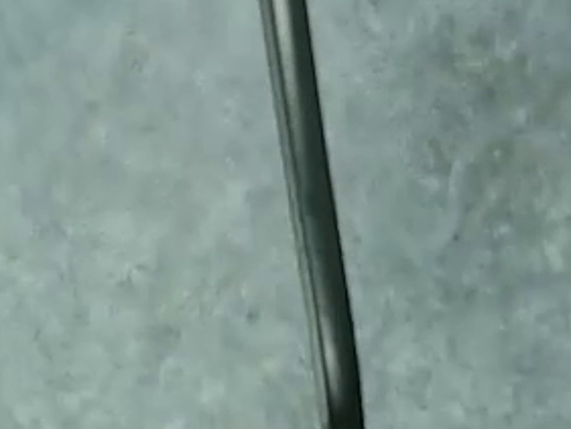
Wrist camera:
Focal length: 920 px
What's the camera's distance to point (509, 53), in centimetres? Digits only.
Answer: 32.4
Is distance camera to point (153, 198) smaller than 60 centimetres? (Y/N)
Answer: Y
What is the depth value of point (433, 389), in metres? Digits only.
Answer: 0.295
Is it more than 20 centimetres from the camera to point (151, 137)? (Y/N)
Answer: Y
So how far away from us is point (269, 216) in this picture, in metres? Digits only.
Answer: 0.335
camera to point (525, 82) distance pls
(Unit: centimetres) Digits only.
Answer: 31.8
